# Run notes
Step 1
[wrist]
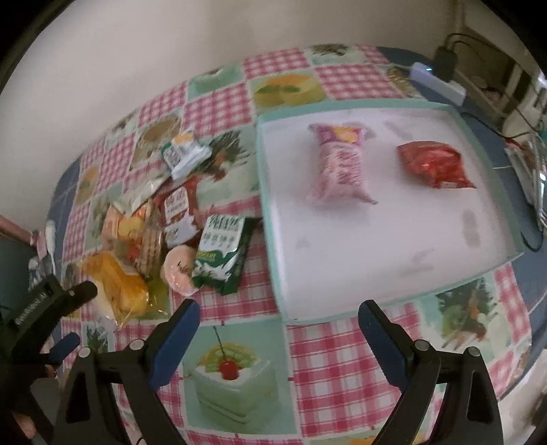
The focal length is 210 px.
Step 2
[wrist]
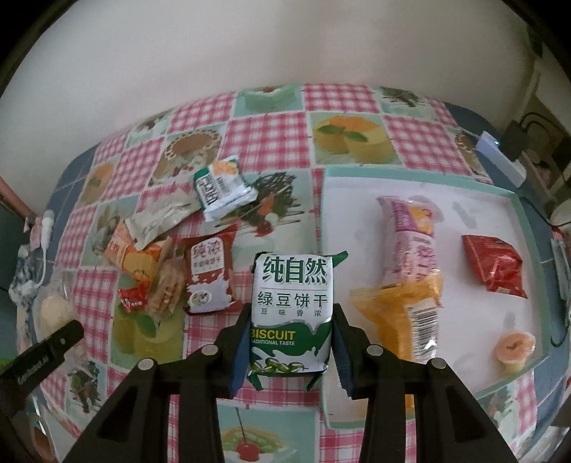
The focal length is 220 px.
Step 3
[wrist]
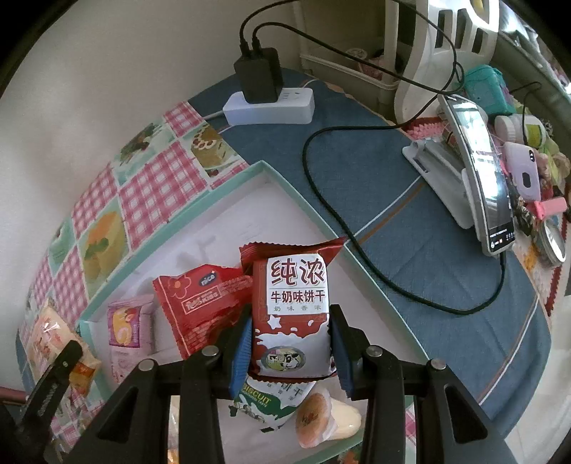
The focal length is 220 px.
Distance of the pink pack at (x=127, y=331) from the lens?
~14.6 centimetres
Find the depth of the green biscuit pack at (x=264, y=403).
~12.4 centimetres
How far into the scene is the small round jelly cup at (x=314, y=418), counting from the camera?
~11.5 centimetres
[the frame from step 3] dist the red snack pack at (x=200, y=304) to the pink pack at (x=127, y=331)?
~9.5 centimetres
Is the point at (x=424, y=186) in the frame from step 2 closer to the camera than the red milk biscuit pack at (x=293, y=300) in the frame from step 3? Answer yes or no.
No
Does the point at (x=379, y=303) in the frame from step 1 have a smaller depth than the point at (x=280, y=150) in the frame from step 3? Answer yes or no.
Yes
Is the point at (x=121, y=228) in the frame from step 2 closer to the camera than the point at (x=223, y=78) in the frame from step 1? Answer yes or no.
Yes
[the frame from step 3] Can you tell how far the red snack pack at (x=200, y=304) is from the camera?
~13.1 centimetres
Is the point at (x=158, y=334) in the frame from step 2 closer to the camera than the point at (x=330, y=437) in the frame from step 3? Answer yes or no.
No
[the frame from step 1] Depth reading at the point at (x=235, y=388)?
~15.9 centimetres
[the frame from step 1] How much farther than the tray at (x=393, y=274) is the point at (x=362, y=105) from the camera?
~4.2 centimetres
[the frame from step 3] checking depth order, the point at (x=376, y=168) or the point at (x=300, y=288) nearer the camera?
The point at (x=300, y=288)
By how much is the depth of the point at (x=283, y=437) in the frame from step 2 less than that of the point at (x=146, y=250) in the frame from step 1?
5.0 centimetres
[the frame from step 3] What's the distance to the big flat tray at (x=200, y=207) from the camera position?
~18.7 centimetres
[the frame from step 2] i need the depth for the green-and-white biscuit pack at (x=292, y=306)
~10.3 centimetres
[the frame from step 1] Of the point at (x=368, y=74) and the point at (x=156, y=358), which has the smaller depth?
The point at (x=156, y=358)
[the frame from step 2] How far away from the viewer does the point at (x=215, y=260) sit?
~18.4 centimetres
